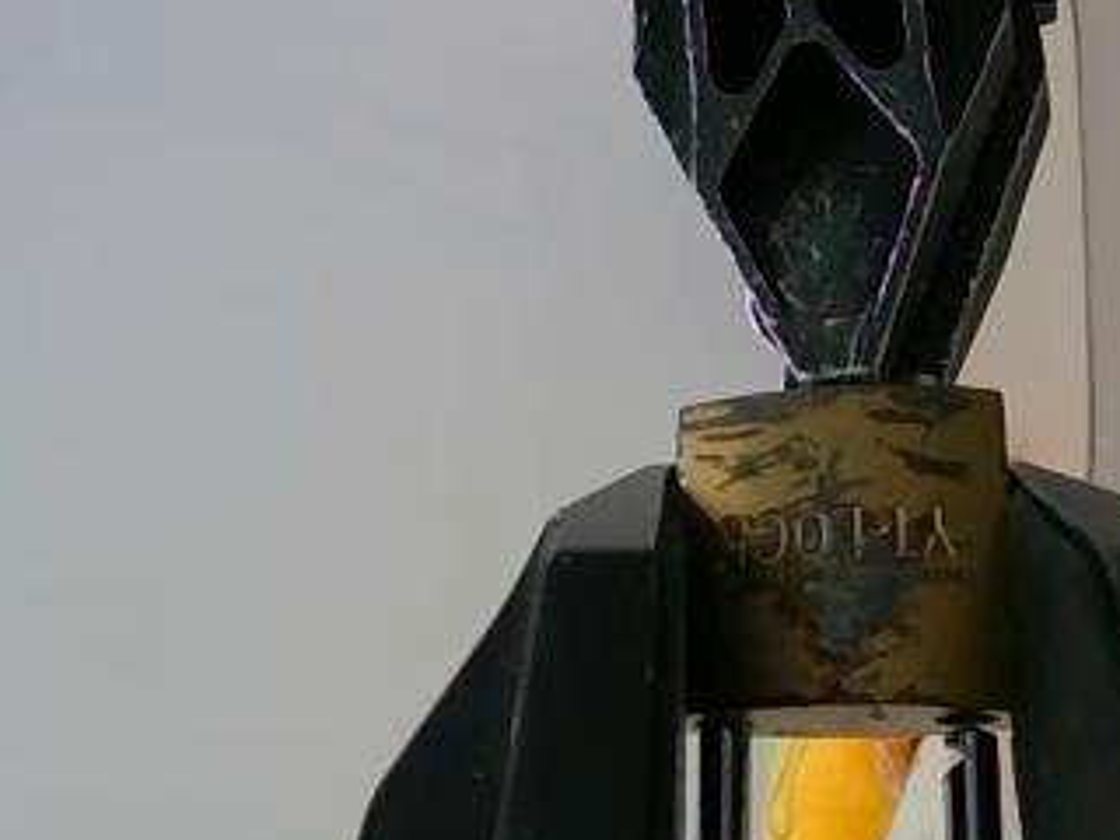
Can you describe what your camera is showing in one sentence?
A worn, gold-coloured padlock with upside-down lettering sits among black gripper parts in front of a plain grey background, with something bright yellow-orange visible below.

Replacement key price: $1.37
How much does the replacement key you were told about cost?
$1.37

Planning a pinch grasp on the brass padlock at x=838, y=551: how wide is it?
2.0 centimeters

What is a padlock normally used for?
Locking things shut

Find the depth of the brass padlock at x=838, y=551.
9.0 centimeters

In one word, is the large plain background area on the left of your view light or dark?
Light

